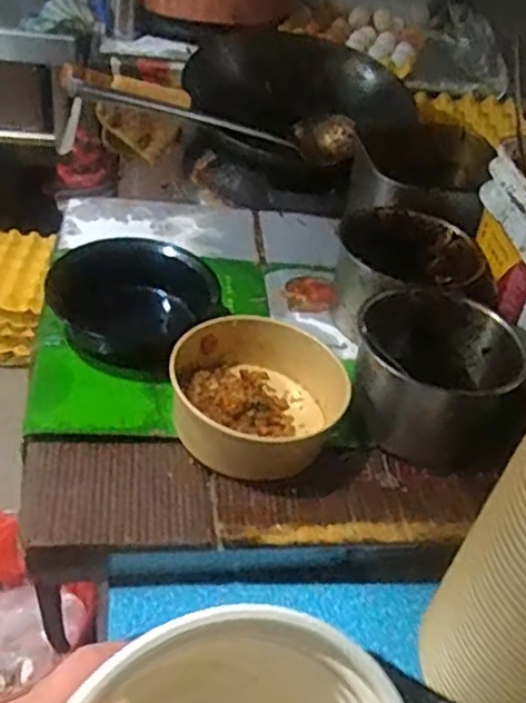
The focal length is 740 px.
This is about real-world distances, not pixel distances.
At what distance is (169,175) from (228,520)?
0.820 m

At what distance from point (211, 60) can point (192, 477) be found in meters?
0.891

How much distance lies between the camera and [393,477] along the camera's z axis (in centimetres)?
68.0

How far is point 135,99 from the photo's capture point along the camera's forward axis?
1.112m

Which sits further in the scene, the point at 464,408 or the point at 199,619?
the point at 464,408

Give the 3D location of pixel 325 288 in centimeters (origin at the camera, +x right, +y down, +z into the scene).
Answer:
(7.4, -7.5, 89.0)

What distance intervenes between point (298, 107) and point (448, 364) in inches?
34.98

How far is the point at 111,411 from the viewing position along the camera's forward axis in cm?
68.6

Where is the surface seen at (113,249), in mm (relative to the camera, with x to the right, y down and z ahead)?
(-164, -112, 819)

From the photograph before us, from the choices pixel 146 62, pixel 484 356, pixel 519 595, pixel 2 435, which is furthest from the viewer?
pixel 2 435

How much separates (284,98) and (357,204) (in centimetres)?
64.1

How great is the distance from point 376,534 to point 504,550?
14.9cm

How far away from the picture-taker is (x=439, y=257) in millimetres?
869

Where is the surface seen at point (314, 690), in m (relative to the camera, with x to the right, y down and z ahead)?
(0.026, 0.171, 0.369)

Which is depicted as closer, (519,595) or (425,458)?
(519,595)

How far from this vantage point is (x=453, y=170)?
996mm

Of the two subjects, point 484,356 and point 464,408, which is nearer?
point 464,408

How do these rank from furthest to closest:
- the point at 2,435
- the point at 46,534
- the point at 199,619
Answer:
the point at 2,435 > the point at 46,534 > the point at 199,619

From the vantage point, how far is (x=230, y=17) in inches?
70.02

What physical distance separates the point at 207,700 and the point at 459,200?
0.656m

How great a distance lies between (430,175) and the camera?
0.980 m

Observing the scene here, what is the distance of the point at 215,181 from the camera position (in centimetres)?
123.6

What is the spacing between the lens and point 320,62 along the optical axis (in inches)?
56.80
